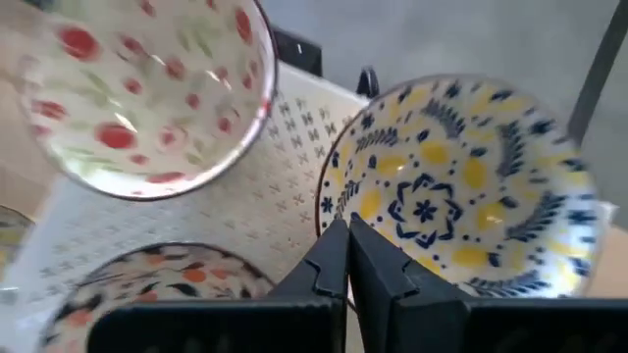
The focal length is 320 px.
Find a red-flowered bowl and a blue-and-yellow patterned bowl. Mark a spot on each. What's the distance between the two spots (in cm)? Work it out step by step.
Red-flowered bowl: pixel (151, 74), depth: about 19.2 cm
Blue-and-yellow patterned bowl: pixel (454, 167), depth: about 17.6 cm
Difference across the image: about 18.6 cm
Depth difference = 19.2 - 17.6 = 1.6 cm
Total distance = sqrt(difference across the image^2 + depth difference^2) = sqrt(18.6^2 + 1.6^2) = 18.7 cm
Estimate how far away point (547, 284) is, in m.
0.153
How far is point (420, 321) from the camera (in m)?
0.049
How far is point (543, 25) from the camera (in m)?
1.243
